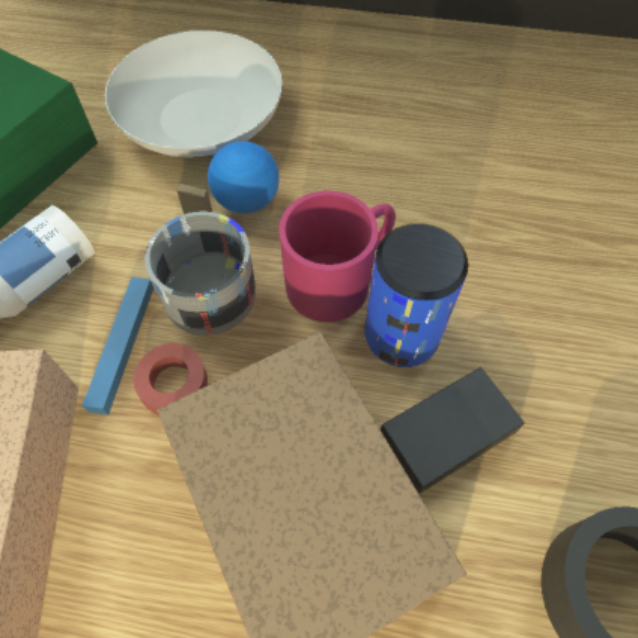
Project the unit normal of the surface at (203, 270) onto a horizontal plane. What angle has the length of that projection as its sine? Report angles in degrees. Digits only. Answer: 0
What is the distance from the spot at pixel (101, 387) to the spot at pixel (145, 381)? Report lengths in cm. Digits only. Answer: 3.6
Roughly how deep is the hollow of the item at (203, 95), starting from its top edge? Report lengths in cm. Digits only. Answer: 4.4
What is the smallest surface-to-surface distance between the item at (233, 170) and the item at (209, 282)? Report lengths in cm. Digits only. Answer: 3.7
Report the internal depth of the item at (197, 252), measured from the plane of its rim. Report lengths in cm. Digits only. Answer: 5.9
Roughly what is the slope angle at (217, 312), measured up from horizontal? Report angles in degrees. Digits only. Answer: 89
